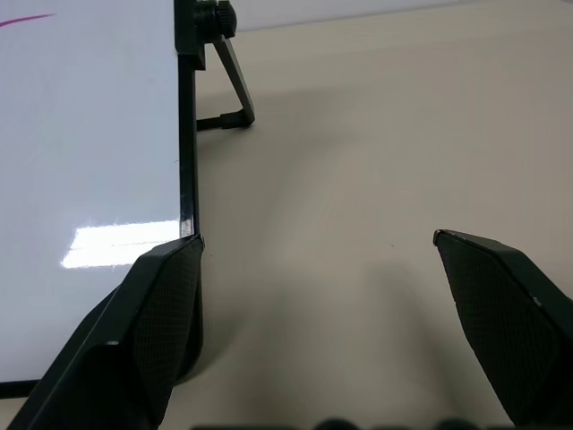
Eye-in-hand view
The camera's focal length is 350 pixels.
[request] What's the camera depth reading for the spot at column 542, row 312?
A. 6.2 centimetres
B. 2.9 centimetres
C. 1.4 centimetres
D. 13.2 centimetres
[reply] A.
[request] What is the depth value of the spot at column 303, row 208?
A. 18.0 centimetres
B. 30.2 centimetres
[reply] A.
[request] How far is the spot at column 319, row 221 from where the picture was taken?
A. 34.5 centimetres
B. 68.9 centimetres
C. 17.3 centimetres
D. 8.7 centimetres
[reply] C.
